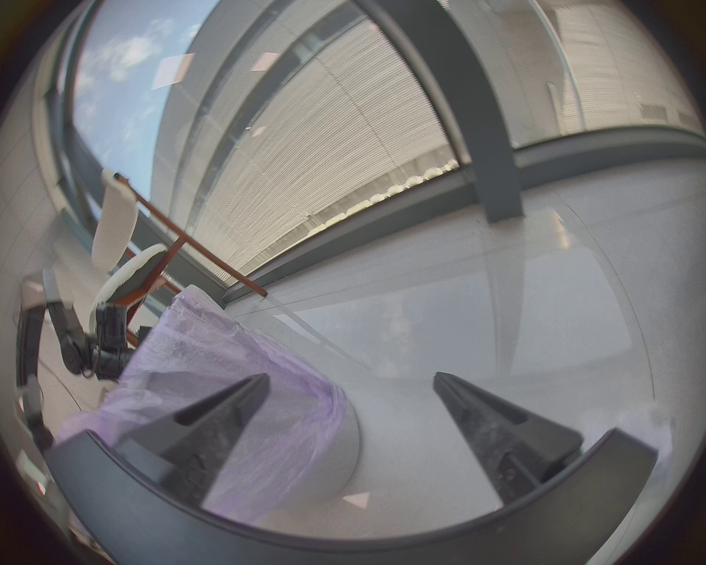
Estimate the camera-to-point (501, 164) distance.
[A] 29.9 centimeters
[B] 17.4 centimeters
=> [B] 17.4 centimeters
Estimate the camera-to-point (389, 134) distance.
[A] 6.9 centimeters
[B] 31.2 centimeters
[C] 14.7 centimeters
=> [B] 31.2 centimeters
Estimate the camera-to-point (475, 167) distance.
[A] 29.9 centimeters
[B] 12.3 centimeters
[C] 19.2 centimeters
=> [C] 19.2 centimeters
